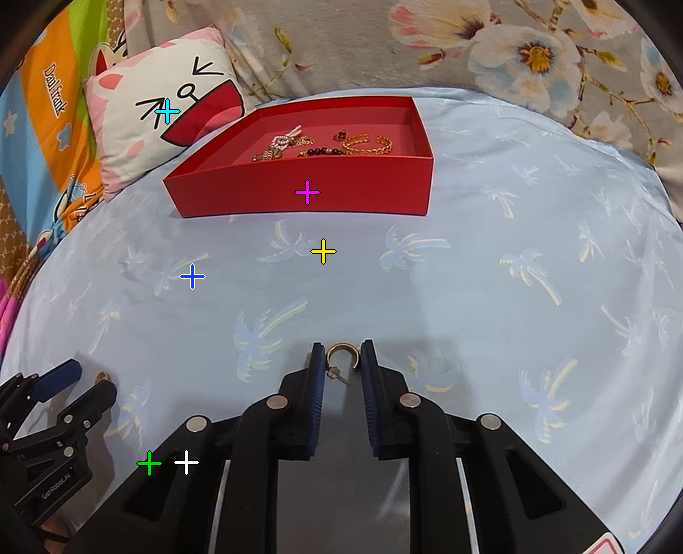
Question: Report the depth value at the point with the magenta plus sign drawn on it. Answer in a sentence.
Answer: The point with the magenta plus sign drawn on it appears at a camera distance of 0.194 m.

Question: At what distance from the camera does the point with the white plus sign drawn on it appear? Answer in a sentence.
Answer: Along the camera's viewing axis, the point with the white plus sign drawn on it is 0.045 m out.

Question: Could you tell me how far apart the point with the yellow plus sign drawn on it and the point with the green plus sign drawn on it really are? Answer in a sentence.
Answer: The segment joining the point with the yellow plus sign drawn on it and the point with the green plus sign drawn on it has a length of 0.157 m.

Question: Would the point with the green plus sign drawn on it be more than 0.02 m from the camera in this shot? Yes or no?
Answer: yes

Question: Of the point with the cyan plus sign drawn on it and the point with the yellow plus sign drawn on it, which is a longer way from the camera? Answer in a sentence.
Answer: Of the point with the cyan plus sign drawn on it and the point with the yellow plus sign drawn on it, the camera is farther from the point with the cyan plus sign drawn on it.

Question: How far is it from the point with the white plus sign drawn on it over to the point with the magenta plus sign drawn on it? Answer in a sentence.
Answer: The point with the white plus sign drawn on it and the point with the magenta plus sign drawn on it are 0.189 m apart.

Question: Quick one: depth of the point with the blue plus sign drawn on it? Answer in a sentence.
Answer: Measured from the camera, the point with the blue plus sign drawn on it is 0.177 m away.

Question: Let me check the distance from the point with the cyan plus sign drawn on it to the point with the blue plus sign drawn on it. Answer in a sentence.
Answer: The straight-line distance between the point with the cyan plus sign drawn on it and the point with the blue plus sign drawn on it is 0.416 m.

